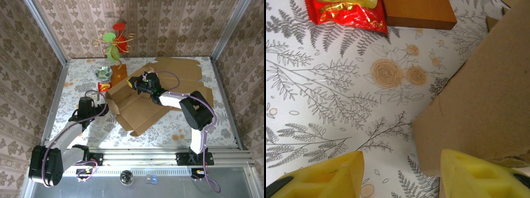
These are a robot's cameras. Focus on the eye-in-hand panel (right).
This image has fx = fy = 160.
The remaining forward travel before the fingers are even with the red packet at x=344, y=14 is 14.1cm.
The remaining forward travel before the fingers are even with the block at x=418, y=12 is 19.2cm.
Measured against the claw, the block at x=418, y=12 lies right.
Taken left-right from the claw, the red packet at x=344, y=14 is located 6.6cm left.
